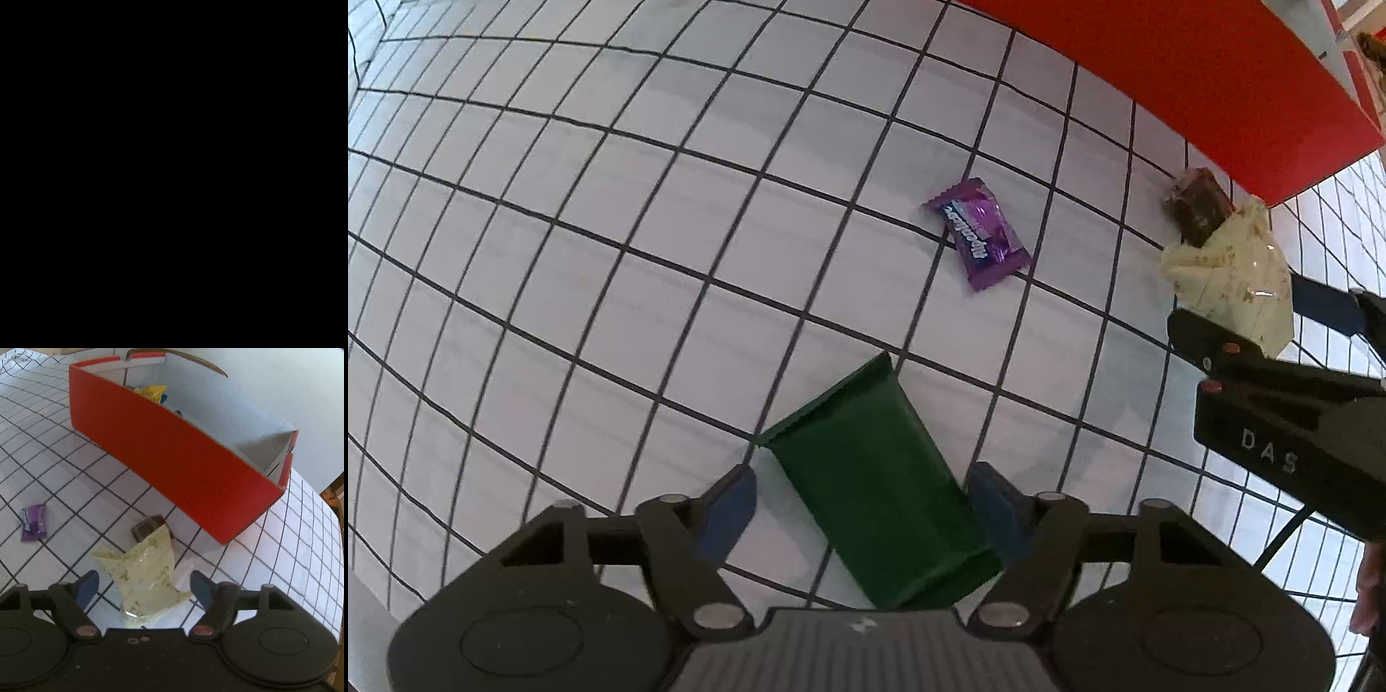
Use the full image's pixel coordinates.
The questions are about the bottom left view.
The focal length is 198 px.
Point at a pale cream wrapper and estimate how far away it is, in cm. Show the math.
Location: (145, 573)
Edge pixels: (132, 547), (156, 618)
Size in the image = sqrt((156 - 132)^2 + (618 - 547)^2) = 75 px
True size ≈ 5.9 cm
Distance from the camera = focal length * true size / size in the image = 198 * 5.9 / 75 = 15.6 cm
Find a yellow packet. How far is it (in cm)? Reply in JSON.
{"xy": [152, 391], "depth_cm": 19.5}
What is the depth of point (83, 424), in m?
0.24
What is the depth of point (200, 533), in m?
0.22
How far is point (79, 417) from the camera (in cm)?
23.5
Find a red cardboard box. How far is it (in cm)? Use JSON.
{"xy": [177, 453], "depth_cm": 16.7}
